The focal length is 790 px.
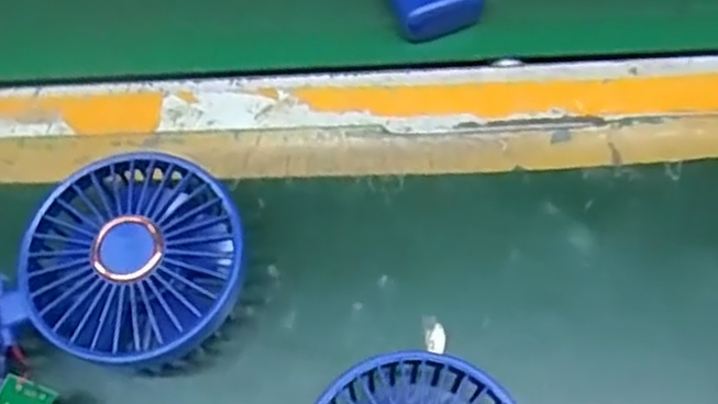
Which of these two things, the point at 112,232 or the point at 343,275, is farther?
the point at 343,275

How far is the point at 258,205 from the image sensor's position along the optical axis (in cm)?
36.7

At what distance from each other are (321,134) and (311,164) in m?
0.02

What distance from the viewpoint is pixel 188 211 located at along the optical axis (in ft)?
1.07

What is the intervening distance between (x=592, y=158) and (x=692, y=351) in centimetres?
10.0

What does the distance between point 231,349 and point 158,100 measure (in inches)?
5.20

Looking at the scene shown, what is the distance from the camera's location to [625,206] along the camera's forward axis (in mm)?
364

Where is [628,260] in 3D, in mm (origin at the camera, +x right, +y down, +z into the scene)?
(121, 26, 351)

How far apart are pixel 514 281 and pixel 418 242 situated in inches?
1.85

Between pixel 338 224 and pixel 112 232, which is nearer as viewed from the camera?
pixel 112 232

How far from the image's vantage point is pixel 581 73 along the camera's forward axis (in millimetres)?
393

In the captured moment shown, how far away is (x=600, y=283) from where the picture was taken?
1.138ft

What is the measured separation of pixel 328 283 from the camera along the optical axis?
1.163ft

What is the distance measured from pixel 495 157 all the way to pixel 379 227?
6.6cm

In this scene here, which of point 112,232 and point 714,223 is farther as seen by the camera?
point 714,223

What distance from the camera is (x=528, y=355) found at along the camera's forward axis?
33.9 centimetres

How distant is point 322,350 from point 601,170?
0.516ft

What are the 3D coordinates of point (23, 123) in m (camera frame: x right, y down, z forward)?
(-0.164, -0.039, 0.392)

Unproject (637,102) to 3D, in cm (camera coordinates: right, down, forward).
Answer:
(13.8, -4.9, 38.4)

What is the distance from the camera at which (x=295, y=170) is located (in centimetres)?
37.6

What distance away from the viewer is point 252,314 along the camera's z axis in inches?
13.70
